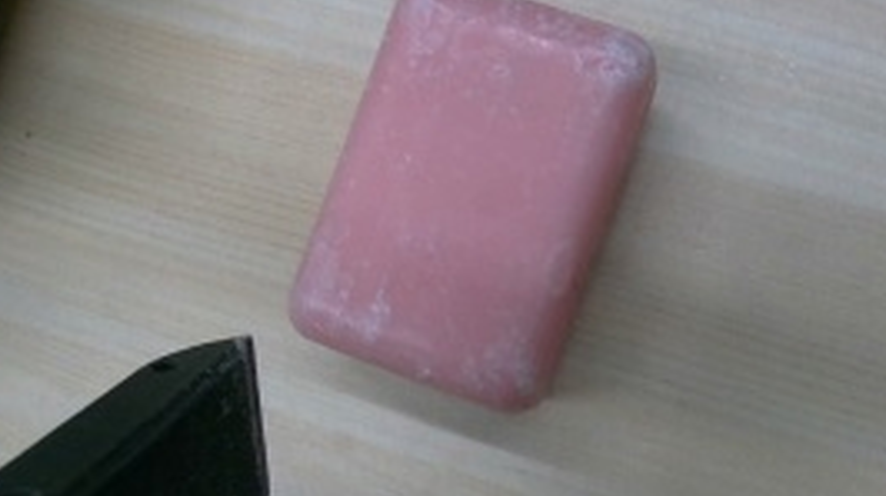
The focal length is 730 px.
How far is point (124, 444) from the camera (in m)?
0.066
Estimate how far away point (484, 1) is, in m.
0.137
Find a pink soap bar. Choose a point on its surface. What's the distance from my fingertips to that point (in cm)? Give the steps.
Where the fingertips would meet: at (605, 358), depth ≈ 11.2 cm
Pink soap bar: at (507, 94), depth ≈ 13.4 cm
Forward = object depth − fingertip depth = 13.4 − 11.2 = 2.2 cm
Right of the fingertips ≈ -1.6 cm
Down from the fingertips ≈ -4.8 cm
Distance = √(forward² + right² + down²) = √(2.2² + (-1.6)² + (-4.8)²) = 5.5 cm
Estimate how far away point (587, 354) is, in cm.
16.0
